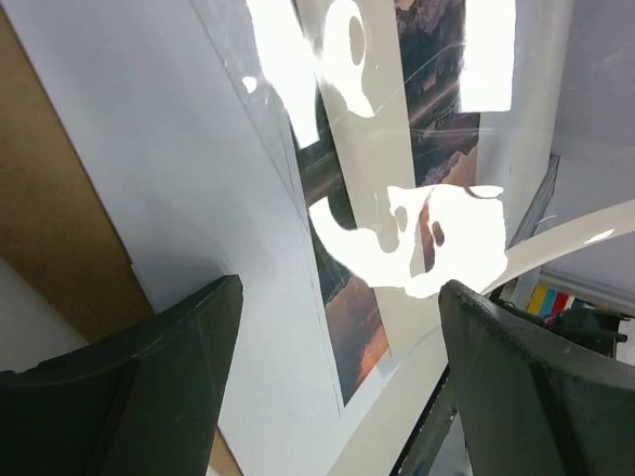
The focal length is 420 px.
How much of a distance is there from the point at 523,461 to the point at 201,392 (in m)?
0.078

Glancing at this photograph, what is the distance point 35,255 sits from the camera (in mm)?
101

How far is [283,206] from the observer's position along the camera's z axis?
0.166 m

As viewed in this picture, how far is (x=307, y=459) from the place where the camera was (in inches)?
9.70

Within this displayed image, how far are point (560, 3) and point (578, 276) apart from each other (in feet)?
1.917

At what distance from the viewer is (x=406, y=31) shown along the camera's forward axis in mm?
199

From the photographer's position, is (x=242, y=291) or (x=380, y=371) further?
(x=380, y=371)

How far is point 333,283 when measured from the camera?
213 mm

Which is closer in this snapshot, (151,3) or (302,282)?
(151,3)

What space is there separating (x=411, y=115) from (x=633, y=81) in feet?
1.660

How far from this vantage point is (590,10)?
1.683ft

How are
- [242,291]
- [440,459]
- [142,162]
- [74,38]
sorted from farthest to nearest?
1. [440,459]
2. [242,291]
3. [142,162]
4. [74,38]

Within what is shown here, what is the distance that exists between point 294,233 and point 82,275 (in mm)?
84

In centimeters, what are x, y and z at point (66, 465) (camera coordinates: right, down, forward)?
(-3.7, 3.4, 6.3)

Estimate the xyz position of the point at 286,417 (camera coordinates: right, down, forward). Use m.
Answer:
(-0.016, 0.090, 0.213)

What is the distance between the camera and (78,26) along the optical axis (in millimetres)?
94

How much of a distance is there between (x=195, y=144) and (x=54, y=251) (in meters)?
0.047

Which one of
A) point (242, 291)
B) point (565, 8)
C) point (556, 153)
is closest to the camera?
point (242, 291)

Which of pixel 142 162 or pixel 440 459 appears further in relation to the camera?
pixel 440 459

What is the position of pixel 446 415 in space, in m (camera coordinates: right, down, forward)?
(0.156, 0.216, 0.505)

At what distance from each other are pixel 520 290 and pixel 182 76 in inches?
28.64

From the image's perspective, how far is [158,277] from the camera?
13.0 centimetres

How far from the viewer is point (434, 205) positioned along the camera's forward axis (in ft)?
0.954
